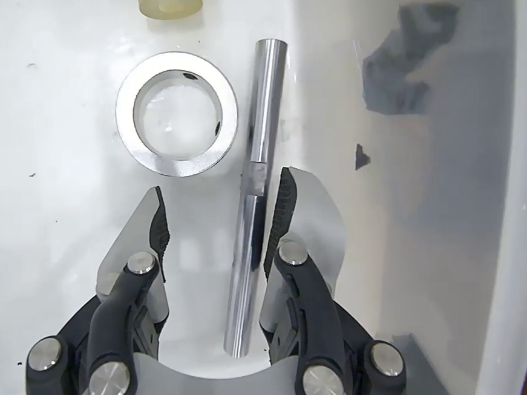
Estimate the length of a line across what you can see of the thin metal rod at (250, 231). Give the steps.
Actual size ≈ 15.2 cm
Endpoints: (237, 357), (272, 39)
Size in pixels = √((272 − 237)² + (357 − 39)²) = 320 px
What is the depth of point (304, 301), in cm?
7.5
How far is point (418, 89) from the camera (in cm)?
7.5
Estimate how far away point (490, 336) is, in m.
0.063
